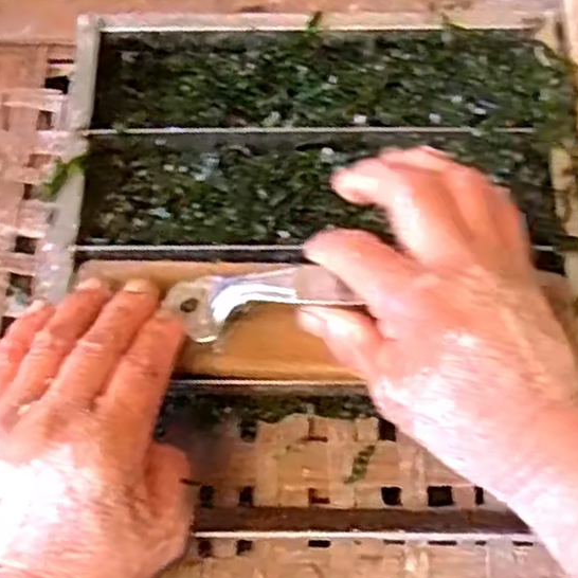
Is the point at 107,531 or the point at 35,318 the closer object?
the point at 107,531

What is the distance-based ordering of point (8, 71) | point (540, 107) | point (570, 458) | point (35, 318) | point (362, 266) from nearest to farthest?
point (570, 458) < point (362, 266) < point (35, 318) < point (540, 107) < point (8, 71)

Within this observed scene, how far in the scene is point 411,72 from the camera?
411mm

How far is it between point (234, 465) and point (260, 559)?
0.042m

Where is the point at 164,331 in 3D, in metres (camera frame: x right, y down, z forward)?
(-0.051, 0.017, 0.328)

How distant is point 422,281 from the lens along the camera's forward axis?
0.930 feet

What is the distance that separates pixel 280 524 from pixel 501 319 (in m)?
0.140

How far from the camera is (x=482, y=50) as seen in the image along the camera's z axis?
0.412 m

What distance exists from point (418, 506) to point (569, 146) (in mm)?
184

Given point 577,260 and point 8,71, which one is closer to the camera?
point 577,260

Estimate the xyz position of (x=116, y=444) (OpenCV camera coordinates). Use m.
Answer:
(-0.060, 0.054, 0.281)

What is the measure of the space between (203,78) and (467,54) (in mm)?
141

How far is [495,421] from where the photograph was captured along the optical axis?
0.275 meters

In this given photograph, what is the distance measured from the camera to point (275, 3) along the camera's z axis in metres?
0.447

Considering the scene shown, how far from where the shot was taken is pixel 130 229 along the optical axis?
0.390 m

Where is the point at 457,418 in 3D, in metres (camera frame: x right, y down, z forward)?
(0.059, 0.045, 0.278)

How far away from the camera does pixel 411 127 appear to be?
394 mm

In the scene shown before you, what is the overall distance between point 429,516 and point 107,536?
14.1 centimetres

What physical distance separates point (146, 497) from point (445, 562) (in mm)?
134

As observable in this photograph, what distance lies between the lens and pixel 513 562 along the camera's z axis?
339 millimetres

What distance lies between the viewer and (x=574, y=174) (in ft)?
1.228

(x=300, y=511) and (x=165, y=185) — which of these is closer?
(x=300, y=511)

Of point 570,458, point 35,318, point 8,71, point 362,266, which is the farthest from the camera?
point 8,71
